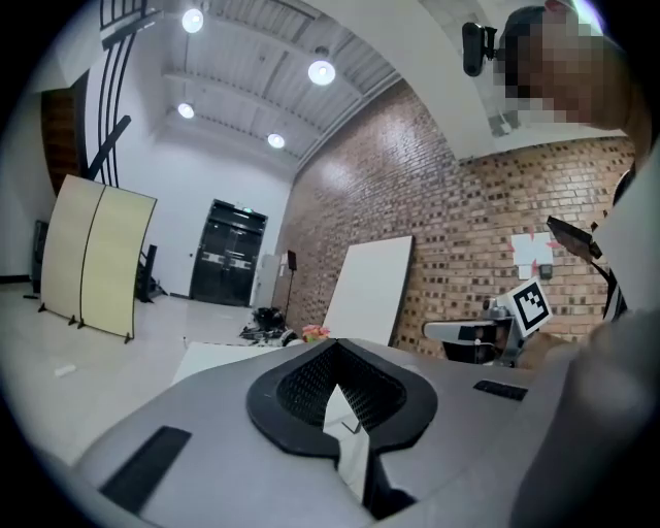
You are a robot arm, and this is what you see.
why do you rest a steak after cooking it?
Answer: Resting lets the juices settle so less runs out when you cut it.
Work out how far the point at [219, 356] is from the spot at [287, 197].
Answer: 6.13 m or so.
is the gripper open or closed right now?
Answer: Can't tell from this view
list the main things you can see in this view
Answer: A folding screen, dark double doors, a brick wall, a leaning white board, ceiling lights, a black-and-white square marker and part of a person.
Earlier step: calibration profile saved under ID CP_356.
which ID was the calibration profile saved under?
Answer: CP_356
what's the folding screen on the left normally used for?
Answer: It's normally used to divide a space or block the view.
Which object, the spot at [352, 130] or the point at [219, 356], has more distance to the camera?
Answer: Probably the spot at [352, 130].
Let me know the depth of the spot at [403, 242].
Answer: Maybe 1.43 m.
